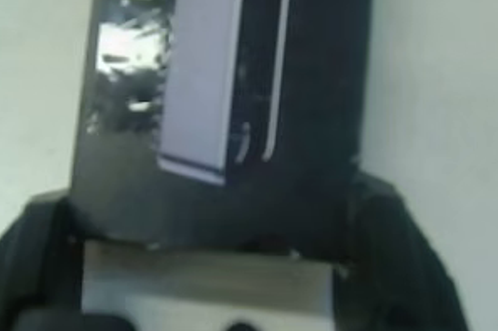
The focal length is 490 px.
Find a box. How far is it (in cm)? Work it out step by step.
Pixel: (229, 44)
Opposite edges: (92, 22), (367, 46)
Apparent size = √((367 - 92)² + (46 - 22)²) = 276 px
Physical size ≈ 5.6 cm
Distance from the camera = focal length × physical size / apparent size = 490 × 5.6 / 276 = 9.9 cm
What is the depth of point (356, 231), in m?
0.091
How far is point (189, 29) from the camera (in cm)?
9.9
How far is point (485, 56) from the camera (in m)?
0.134
